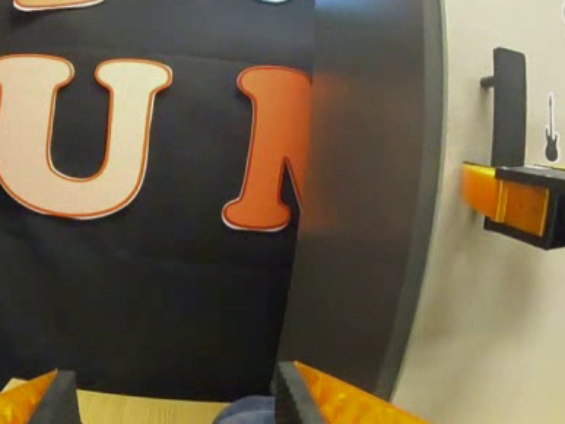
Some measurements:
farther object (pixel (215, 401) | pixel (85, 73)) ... pixel (215, 401)
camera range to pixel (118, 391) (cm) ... 77
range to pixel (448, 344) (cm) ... 37
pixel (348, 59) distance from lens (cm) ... 52
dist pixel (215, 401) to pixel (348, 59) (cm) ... 69
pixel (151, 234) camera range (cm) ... 73
